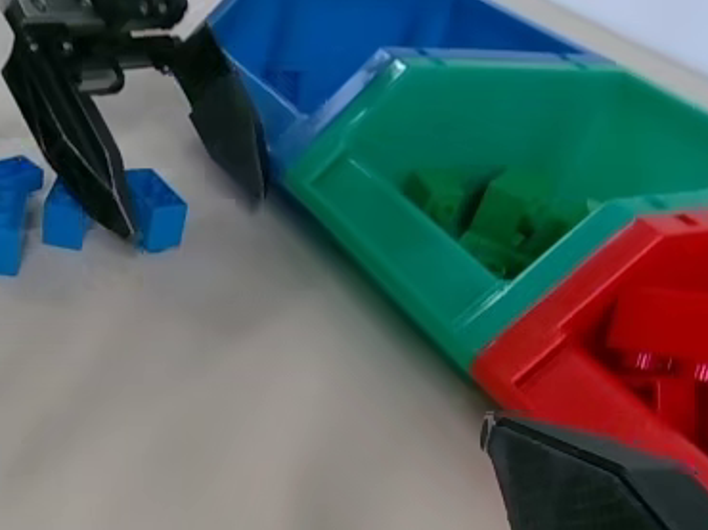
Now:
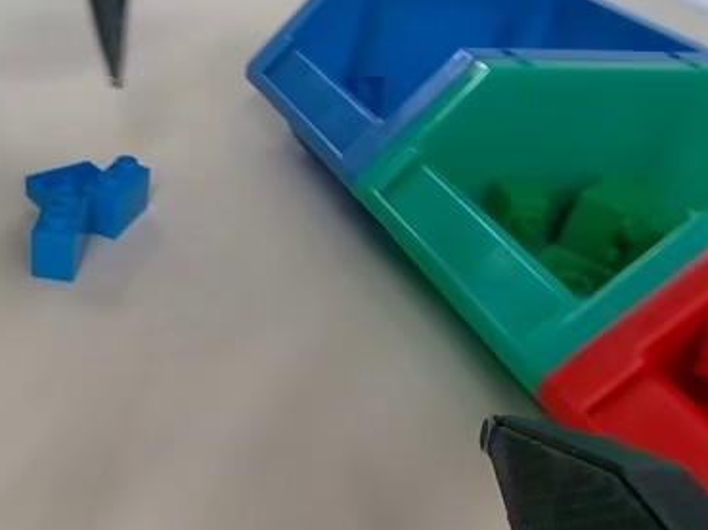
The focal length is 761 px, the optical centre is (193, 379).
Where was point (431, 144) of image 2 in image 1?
[357, 137]
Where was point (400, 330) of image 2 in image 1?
[335, 315]
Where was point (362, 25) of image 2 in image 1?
[279, 22]
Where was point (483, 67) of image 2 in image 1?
[401, 66]
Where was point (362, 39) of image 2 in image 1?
[279, 35]
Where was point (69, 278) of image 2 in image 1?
[12, 273]
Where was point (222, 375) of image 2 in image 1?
[174, 365]
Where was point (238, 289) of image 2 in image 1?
[179, 280]
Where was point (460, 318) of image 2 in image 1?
[388, 302]
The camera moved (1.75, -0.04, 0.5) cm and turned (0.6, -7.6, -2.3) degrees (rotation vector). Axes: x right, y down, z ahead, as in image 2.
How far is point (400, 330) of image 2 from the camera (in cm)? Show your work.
In image 1: (335, 315)
Lens distortion: small
Without the rotation = (335, 315) rotated by (-0.6, 7.6, 2.3) degrees = (445, 329)
Disparity in x = 445 - 400 = 45 px
Pixels from centre = 445 - 193 = 252 px
Depth = (focal length * move right - pixels from centre * move ahead) / disparity = (761 * 1.75 - 252 * 0.5) / 45 = (1331.75 - 126) / 45 = 1205.75 / 45 = 26.8 cm
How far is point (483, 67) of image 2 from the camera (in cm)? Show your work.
In image 1: (401, 66)
Lens distortion: small
Without the rotation = (401, 66) rotated by (-0.6, 7.6, 2.3) degrees = (526, 72)
Disparity in x = 526 - 483 = 43 px
Pixels from centre = 526 - 193 = 333 px
Depth = (focal length * move right - pixels from centre * move ahead) / disparity = (761 * 1.75 - 333 * 0.5) / 43 = (1331.75 - 166.5) / 43 = 1165.25 / 43 = 27.1 cm
